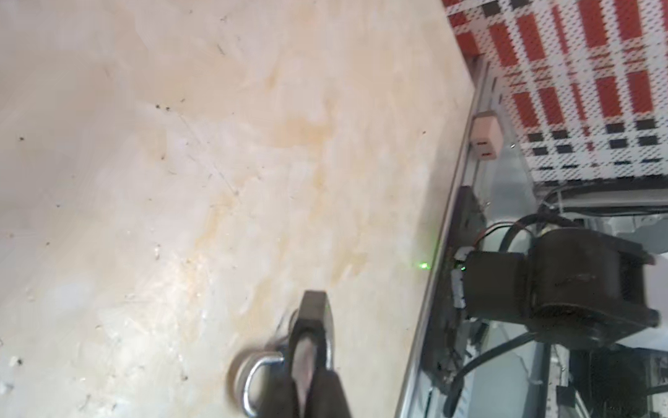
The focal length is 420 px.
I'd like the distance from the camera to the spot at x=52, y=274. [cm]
15.7cm

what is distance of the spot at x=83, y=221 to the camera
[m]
0.165m

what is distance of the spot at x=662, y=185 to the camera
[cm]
65.9cm

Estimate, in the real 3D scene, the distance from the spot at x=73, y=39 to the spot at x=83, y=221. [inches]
2.8in

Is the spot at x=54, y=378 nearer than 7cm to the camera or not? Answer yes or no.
no

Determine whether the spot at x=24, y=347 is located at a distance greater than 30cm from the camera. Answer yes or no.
no

